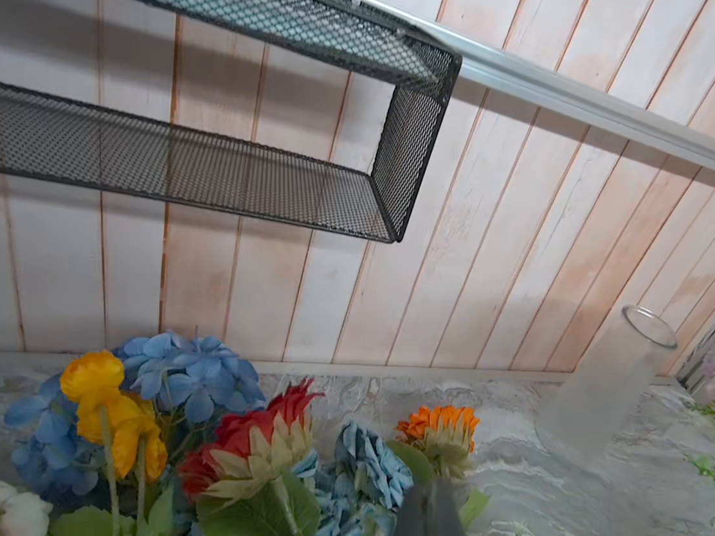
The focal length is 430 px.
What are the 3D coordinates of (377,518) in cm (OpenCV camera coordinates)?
(1.8, 18.0, 33.8)

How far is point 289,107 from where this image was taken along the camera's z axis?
1.367 ft

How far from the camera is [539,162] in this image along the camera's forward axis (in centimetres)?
48.6

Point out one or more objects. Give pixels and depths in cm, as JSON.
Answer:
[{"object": "red daisy", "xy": [249, 448], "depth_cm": 27.9}]

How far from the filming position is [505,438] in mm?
535

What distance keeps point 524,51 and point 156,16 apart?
0.329 m

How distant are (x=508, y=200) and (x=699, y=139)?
22.7 cm

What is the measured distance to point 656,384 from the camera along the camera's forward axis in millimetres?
715

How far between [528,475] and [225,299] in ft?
1.333

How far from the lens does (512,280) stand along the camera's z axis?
57.7 cm

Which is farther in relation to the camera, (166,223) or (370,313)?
(370,313)

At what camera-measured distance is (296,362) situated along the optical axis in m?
0.568

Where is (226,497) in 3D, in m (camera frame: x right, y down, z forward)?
(-0.073, 0.125, 0.271)

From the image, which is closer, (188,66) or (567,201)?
(188,66)

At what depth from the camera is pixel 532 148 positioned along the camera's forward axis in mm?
475

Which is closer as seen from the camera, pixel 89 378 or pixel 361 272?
pixel 89 378

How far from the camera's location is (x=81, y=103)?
348mm

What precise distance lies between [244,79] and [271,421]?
0.273m
